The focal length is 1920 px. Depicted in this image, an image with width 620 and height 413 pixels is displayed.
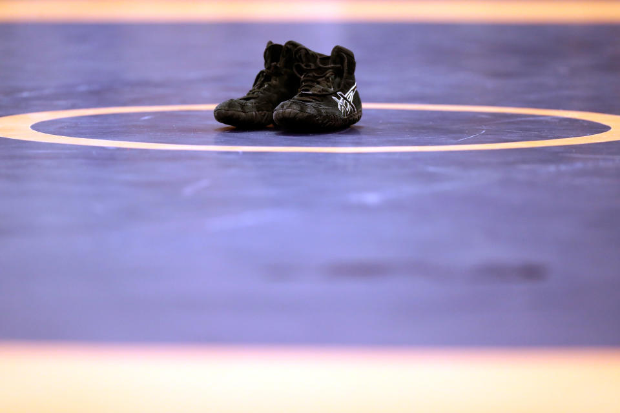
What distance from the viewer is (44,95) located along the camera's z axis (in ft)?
31.8

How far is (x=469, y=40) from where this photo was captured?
61.2ft

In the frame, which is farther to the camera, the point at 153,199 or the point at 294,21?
the point at 294,21

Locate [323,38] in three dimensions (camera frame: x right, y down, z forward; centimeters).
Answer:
(13, -160, 1833)

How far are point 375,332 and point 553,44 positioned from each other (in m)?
14.9

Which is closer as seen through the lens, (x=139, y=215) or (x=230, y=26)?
(x=139, y=215)

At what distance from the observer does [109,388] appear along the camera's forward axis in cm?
250

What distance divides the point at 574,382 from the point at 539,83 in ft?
28.9

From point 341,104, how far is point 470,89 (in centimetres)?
380

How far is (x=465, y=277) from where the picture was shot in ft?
10.6

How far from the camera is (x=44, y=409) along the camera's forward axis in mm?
2420

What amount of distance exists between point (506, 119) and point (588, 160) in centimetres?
222

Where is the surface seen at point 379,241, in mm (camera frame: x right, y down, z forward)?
(132, 67, 3650)

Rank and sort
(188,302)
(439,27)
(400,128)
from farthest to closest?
(439,27) → (400,128) → (188,302)

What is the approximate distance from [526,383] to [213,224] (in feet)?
4.78

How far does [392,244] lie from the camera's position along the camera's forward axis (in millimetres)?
3607

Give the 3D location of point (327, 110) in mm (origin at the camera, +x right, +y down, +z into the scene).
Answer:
(62, -335, 6668)

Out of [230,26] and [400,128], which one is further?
[230,26]

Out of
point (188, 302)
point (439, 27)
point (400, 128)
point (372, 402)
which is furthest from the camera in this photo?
point (439, 27)

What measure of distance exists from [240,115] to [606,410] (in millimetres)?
4530

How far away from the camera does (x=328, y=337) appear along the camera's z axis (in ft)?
9.16

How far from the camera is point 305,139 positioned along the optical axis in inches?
257

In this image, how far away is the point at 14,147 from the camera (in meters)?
6.04
